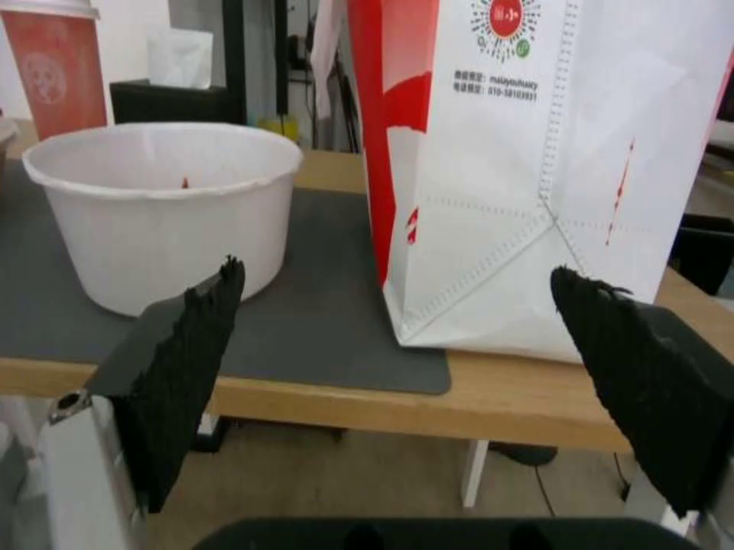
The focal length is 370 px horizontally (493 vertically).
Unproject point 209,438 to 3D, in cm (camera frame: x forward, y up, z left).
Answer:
(116.0, -38.8, 49.5)

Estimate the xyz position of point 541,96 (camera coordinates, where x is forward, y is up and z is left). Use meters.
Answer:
(0.256, 0.093, -0.122)

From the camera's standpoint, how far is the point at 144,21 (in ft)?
2.69

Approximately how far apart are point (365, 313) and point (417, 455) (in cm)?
99.5

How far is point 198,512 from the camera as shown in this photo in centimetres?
100.3

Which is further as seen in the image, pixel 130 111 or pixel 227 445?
pixel 227 445

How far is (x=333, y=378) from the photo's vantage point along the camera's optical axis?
28.8 cm

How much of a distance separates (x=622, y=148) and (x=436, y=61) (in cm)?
14.2

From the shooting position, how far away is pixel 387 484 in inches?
45.08

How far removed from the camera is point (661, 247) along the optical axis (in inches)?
11.18

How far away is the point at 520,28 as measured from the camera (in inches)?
9.79

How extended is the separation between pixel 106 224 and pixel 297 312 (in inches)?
6.26

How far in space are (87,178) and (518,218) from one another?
1.332ft

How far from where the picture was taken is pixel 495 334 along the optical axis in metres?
0.31

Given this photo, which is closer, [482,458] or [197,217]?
[197,217]

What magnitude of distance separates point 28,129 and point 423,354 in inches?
37.20

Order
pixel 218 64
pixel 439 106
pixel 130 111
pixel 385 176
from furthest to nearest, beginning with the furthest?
1. pixel 218 64
2. pixel 130 111
3. pixel 385 176
4. pixel 439 106

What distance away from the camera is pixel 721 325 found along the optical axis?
0.40 m

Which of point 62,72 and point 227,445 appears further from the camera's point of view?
point 227,445

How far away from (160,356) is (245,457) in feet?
3.92

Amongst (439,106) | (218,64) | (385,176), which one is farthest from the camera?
(218,64)

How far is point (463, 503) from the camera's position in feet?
3.74

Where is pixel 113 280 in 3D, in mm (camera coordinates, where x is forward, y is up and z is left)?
(296, -4, 204)
